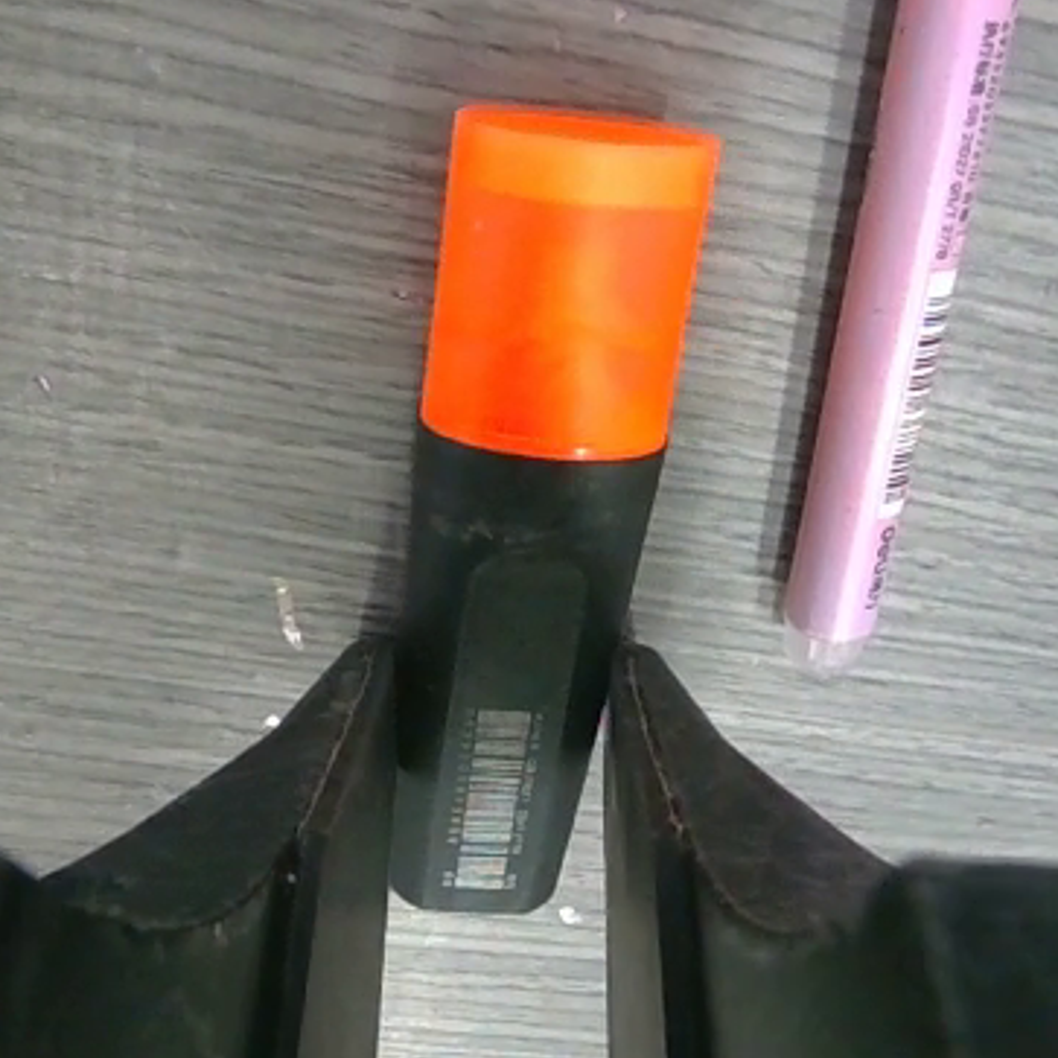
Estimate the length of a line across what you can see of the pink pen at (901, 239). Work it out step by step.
Real size ~ 1.1 cm
Edges: (854, 230), (960, 251)
Apparent size = sqrt((960 - 854)**2 + (251 - 230)**2) = 108 px
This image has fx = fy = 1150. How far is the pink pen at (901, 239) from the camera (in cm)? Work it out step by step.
Distance from the camera = focal length * real size / apparent size = 1150 * 1.1 / 108 = 11.7 cm
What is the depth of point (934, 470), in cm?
14.0
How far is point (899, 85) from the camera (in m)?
0.113
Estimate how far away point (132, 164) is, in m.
0.118
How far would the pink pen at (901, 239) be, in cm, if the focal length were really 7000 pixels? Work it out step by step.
Distance from the camera = focal length * real size / apparent size = 7000 * 1.1 / 108 = 71.3 cm
